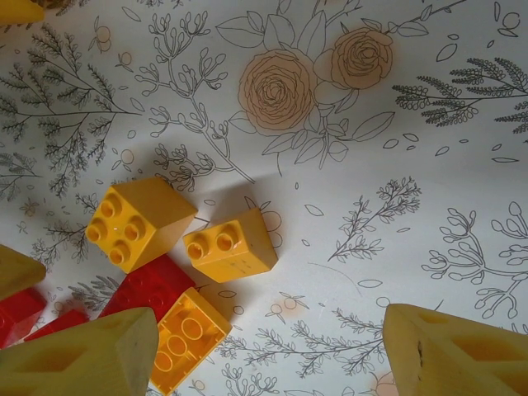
<question>When the smooth boxy yellow brick near (142, 216) is moved to the orange-yellow lego near (233, 249), does it go right or left in the photo?</question>
<answer>Right.</answer>
<question>To place the smooth boxy yellow brick near (142, 216) at the red lego near (154, 286), would a person move it down or up in the picture?</question>
<answer>Down.</answer>
<question>is the orange-yellow lego near (233, 249) more than 6 cm across
(Y/N)</question>
<answer>N.</answer>
<question>Toward the red lego near (154, 286), how far does the orange-yellow lego near (233, 249) need to go in each camera direction: left/right, up/down, forward/back?</question>
<answer>Left 4.6 cm, down 2.5 cm, forward 2.7 cm.</answer>
